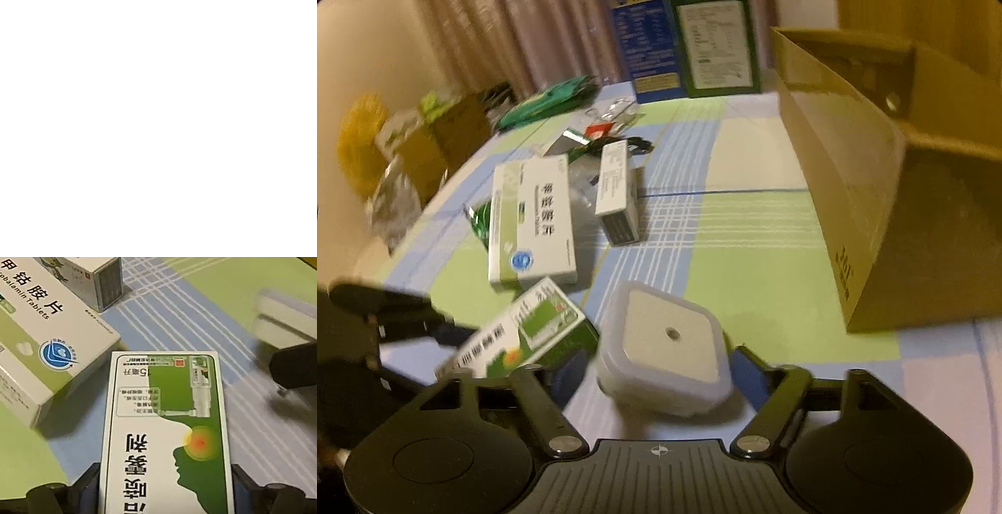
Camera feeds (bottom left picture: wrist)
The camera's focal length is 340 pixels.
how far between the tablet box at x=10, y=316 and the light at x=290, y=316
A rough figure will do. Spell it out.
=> one hundred forty-one millimetres
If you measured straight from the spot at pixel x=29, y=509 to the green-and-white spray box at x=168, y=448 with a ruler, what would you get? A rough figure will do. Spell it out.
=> seventy millimetres
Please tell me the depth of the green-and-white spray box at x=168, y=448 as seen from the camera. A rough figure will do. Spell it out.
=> one hundred forty-two millimetres
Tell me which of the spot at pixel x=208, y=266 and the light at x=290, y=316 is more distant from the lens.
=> the spot at pixel x=208, y=266
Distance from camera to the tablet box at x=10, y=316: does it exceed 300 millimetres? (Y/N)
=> N
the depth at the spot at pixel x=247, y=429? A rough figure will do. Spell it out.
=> one hundred eighty-five millimetres
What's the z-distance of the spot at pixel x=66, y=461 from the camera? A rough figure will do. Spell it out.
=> one hundred seventy-five millimetres
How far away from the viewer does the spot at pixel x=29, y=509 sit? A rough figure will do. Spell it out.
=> eighty-six millimetres
